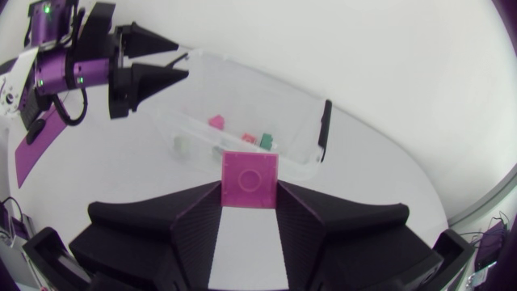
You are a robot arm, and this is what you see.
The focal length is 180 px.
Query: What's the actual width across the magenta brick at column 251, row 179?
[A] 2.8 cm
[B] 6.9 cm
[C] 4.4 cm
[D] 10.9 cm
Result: A
